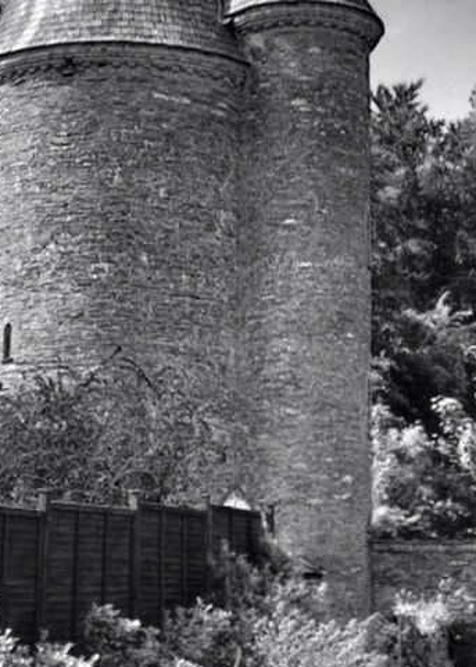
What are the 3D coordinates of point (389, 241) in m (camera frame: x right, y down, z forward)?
(3.93, -2.38, 43.20)

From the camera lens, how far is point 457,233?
43231mm

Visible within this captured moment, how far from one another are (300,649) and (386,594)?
11906 mm

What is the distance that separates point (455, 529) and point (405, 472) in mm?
1702

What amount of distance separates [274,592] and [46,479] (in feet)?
14.1

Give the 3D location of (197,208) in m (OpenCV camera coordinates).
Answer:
(-0.69, -2.14, 28.34)

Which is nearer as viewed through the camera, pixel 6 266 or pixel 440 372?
pixel 6 266

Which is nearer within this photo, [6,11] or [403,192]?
[6,11]

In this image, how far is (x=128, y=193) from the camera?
27.8 m

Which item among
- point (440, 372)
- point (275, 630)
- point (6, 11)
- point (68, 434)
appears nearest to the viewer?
point (275, 630)

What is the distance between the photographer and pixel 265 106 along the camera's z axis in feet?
96.1

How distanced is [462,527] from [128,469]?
12.4 metres

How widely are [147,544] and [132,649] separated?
7.72 ft

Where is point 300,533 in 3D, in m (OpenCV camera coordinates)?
(1.06, 3.38, 28.15)

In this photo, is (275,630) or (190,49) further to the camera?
(190,49)

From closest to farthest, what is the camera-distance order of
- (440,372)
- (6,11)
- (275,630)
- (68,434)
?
(275,630) → (68,434) → (6,11) → (440,372)

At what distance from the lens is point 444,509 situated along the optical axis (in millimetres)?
34982

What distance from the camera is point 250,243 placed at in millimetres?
29004

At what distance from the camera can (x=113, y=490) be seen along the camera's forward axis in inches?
949

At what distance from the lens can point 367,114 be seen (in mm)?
30383

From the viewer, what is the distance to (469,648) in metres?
28.8

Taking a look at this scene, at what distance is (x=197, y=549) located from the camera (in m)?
20.6

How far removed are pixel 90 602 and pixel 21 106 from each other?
44.9 ft
